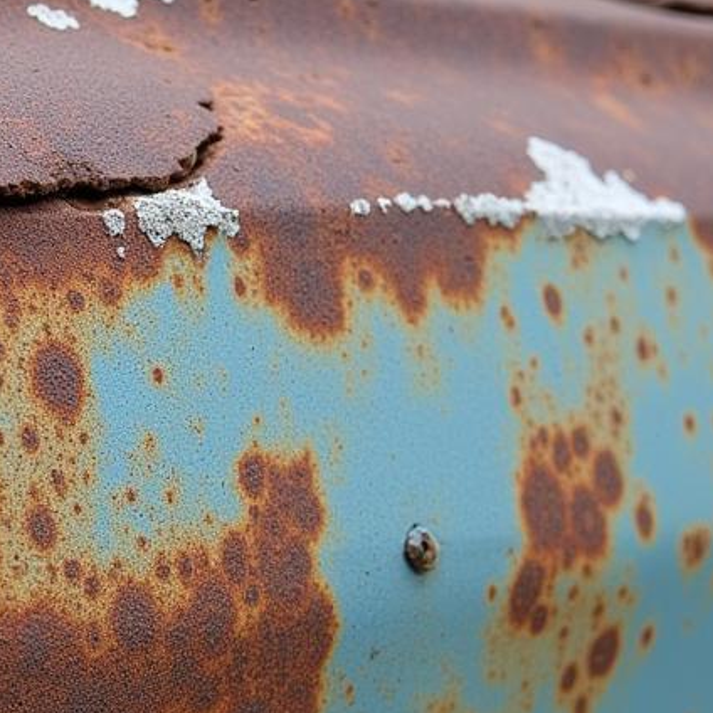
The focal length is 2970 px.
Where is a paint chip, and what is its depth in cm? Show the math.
Pixel: (554, 200)
Opposite edges: (350, 204), (685, 207)
Span in pixels = √((685 − 350)² + (207 − 204)²) = 335 px
True span ≈ 8.5 cm
Distance from the camera = focal length × true span ÷ span in pixels = 2970 × 8.5 ÷ 335 = 75.4 cm
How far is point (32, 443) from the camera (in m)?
0.64
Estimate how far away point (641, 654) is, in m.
0.75
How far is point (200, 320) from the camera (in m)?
0.67
